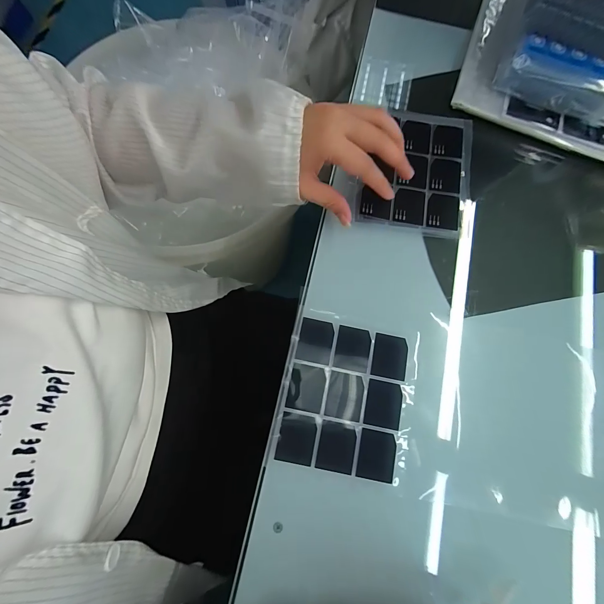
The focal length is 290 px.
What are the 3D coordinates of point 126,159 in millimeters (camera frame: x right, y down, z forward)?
(-181, -148, 298)

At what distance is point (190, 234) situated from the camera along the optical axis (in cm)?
63.9

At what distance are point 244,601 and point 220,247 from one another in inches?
17.39

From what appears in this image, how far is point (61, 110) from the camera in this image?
214 mm

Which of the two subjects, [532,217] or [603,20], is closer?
[603,20]

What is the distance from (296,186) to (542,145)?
0.995 ft

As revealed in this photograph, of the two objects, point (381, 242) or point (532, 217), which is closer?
point (381, 242)

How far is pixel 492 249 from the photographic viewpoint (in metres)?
0.554

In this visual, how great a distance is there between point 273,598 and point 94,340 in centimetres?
25.3

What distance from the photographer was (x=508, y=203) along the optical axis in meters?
0.498

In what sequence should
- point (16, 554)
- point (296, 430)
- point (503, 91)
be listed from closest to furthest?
point (16, 554)
point (296, 430)
point (503, 91)

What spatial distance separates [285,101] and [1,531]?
1.120 ft

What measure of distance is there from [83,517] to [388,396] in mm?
255

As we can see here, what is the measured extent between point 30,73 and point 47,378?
207 mm

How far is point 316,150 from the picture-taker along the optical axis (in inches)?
9.31

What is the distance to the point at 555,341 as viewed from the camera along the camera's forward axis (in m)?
0.285

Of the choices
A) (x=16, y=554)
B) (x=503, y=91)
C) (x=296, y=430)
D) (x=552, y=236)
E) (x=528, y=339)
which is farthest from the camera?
(x=552, y=236)

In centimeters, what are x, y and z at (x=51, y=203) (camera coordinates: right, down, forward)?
(-18.9, -7.4, 21.7)

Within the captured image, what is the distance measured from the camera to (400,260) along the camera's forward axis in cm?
29.6

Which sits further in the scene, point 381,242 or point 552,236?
point 552,236

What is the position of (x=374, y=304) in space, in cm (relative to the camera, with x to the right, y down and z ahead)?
(7.1, 0.2, 28.4)

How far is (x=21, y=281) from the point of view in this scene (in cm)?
16.8

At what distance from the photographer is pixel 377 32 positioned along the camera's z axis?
386 mm
